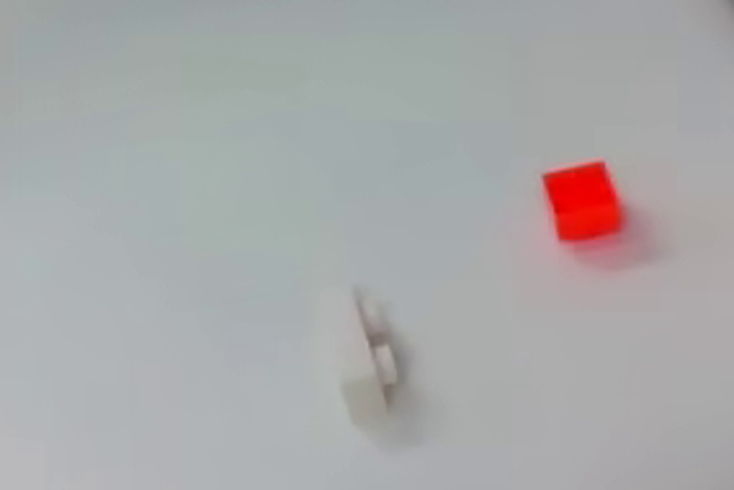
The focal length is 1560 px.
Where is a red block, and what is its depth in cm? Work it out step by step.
Pixel: (585, 207)
Opposite edges: (575, 169), (594, 239)
Span in the image = sqrt((594 - 575)^2 + (239 - 169)^2) = 73 px
Actual span ≈ 1.8 cm
Depth = focal length * actual span / span in the image = 1560 * 1.8 / 73 = 38.5 cm
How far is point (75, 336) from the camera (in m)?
0.417
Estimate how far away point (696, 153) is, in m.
0.402
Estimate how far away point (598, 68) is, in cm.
43.2
